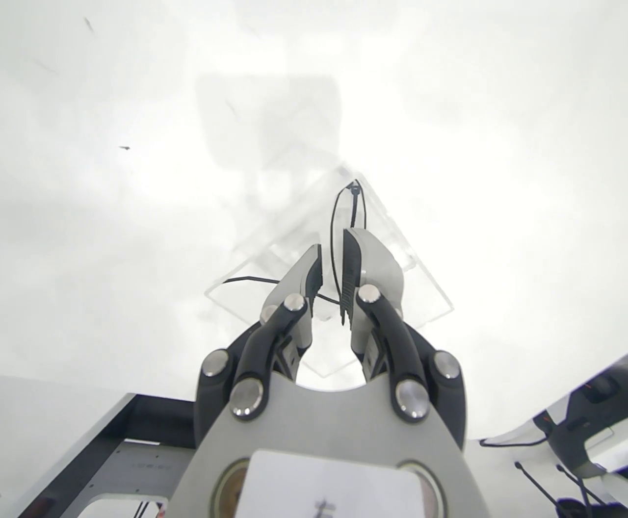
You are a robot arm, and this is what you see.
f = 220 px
What distance separates the surface at x=290, y=233 from the camera? Reply in plain English. The camera sees the surface at x=290, y=233 at a depth of 13.9 cm.
Could you estimate how far the surface at x=484, y=354 is from the camera? Reply in plain English. The distance between the lens and the surface at x=484, y=354 is 20.8 cm.
Does the gap between the lens and the surface at x=388, y=89 exceed 6 cm? True or false? true
What's the distance from my viewpoint to the surface at x=84, y=207? Reply in plain English. In this image, the depth of the surface at x=84, y=207 is roughly 12.5 cm.
Can you tell if the surface at x=170, y=148 is closer to the camera than the surface at x=585, y=457? True or false? true
camera to the surface at x=474, y=133 distance pls
Reply in plain English. From the lens, the surface at x=474, y=133 is about 11.5 cm away.
